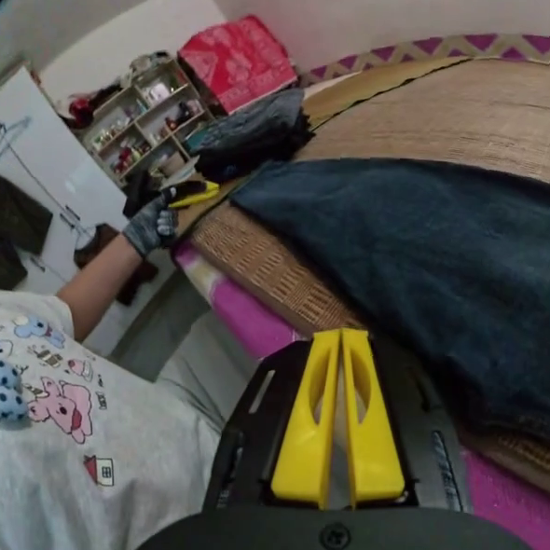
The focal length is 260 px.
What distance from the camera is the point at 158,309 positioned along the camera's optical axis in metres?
2.958

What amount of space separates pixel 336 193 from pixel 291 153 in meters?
0.433

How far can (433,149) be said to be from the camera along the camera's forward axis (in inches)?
17.18

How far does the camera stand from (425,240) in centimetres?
27.1

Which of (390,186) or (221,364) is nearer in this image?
(390,186)

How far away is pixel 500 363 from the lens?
0.139 metres

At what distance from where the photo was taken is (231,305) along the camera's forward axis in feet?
1.506

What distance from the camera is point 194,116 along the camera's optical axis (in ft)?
9.698

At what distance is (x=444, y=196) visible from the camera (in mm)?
306

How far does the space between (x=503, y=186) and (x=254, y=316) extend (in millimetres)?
411

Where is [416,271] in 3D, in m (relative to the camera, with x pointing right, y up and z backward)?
(0.146, 0.008, -0.248)

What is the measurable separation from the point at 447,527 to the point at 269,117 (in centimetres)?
93.6

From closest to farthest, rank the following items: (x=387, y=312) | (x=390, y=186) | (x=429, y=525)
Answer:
(x=429, y=525), (x=387, y=312), (x=390, y=186)

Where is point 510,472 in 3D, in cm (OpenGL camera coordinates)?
(17.7, -14.8, -10.5)

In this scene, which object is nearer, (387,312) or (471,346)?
(471,346)

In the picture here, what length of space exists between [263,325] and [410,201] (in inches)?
10.76

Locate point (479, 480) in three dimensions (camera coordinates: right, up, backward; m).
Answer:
(0.152, -0.156, -0.116)

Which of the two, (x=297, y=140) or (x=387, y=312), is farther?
(x=297, y=140)

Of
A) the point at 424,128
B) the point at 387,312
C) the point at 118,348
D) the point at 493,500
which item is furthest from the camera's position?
the point at 118,348

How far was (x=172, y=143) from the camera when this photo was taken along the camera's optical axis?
301.8 centimetres

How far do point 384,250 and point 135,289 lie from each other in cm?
310.1

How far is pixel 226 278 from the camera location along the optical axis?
0.534 metres

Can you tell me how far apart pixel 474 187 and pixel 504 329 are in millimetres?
234
